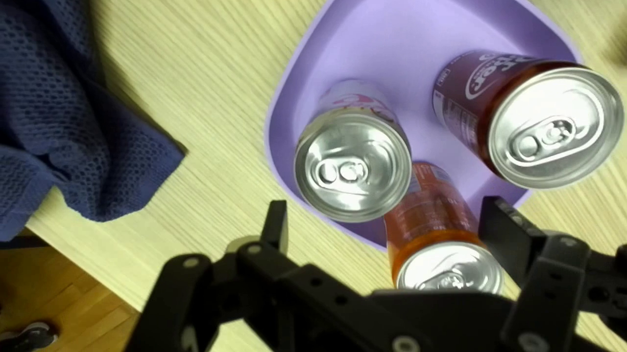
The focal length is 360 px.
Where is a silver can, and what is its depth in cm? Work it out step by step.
Location: (353, 157)
Edges: (306, 126), (409, 182)
Size in the image = √((409 − 306)² + (182 − 126)²) = 117 px
True size ≈ 5.2 cm
Depth = focal length × true size / size in the image = 360 × 5.2 / 117 = 16.0 cm
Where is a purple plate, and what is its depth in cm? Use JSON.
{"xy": [386, 42], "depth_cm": 23.8}
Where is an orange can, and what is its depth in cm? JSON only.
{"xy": [441, 257], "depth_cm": 17.6}
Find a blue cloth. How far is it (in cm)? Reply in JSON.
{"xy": [79, 145], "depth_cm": 23.4}
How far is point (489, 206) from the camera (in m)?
0.15
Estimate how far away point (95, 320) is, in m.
1.36
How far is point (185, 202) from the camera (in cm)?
29.7
